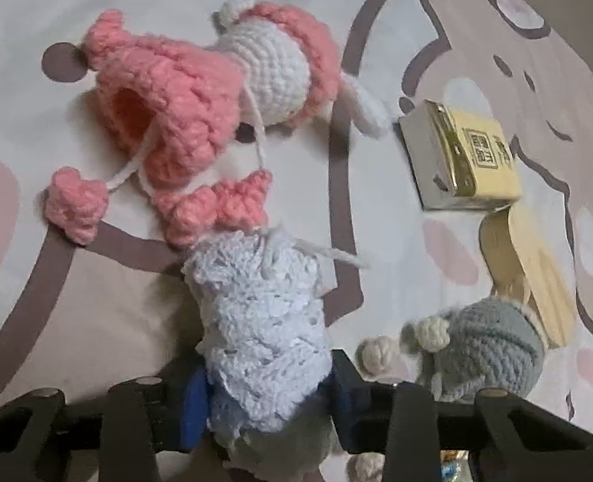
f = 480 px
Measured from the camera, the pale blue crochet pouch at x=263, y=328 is 12 cm away.
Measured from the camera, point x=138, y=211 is 16 cm away.
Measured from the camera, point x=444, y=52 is 31 cm away.
